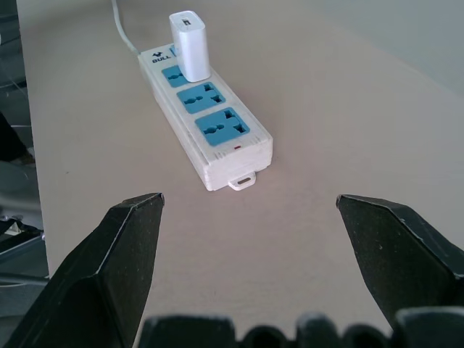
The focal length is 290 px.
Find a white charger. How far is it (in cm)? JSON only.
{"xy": [187, 27], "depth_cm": 22.7}
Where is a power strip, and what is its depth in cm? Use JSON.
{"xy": [226, 143], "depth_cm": 21.4}
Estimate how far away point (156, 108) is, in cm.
30.0
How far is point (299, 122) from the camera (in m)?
0.283
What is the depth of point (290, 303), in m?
0.186
